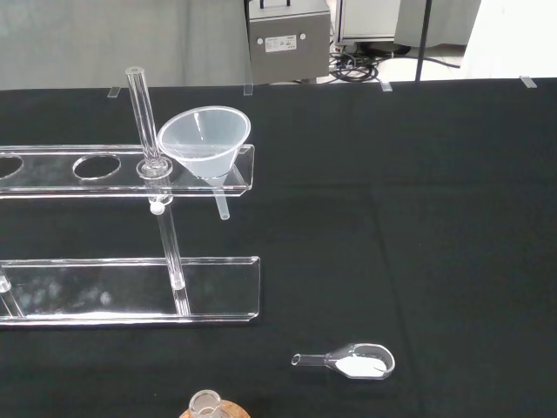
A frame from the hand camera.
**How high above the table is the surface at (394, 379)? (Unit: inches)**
It's 0.0 in up.

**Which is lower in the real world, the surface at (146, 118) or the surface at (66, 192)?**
It's the surface at (66, 192).

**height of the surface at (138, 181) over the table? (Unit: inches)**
It's 7.3 in up.

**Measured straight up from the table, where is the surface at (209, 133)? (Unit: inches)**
It's 8.1 in up.

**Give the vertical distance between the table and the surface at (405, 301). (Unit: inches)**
Its height is 0.0 in.

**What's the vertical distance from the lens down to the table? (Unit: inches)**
The camera is at 19.5 in.

